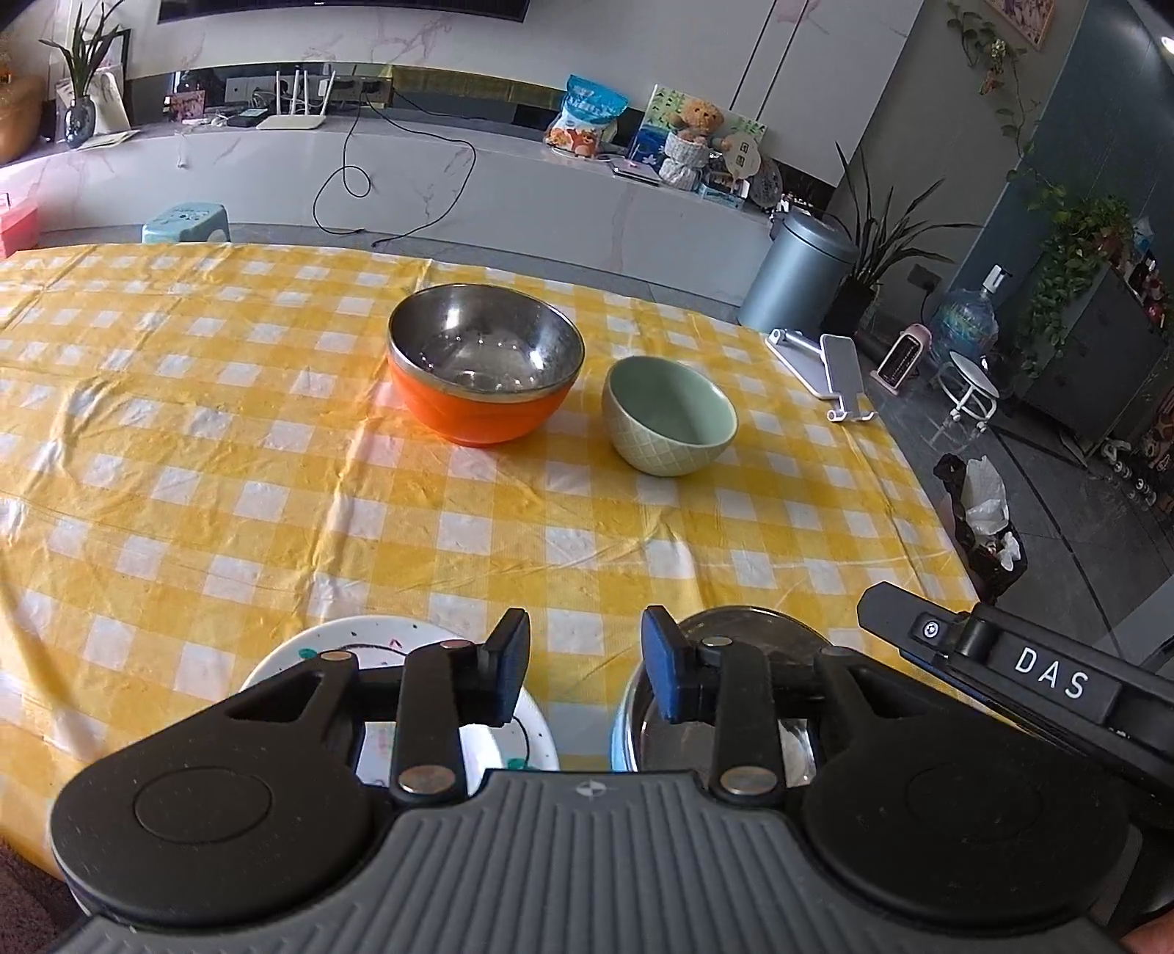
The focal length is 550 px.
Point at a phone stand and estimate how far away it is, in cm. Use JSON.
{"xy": [829, 370], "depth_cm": 50.8}
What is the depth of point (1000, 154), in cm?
135.3
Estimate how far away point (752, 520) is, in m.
0.377
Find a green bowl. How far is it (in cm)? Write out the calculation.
Position in the image: (670, 414)
Opposite edges: (606, 377), (718, 457)
Apparent size = √((718 − 606)² + (457 − 377)²) = 138 px
Actual size ≈ 9.1 cm
Distance = focal length × actual size / apparent size = 550 × 9.1 / 138 = 36.3 cm
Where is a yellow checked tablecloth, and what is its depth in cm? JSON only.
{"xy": [219, 439], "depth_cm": 28.8}
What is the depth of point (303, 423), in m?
0.318
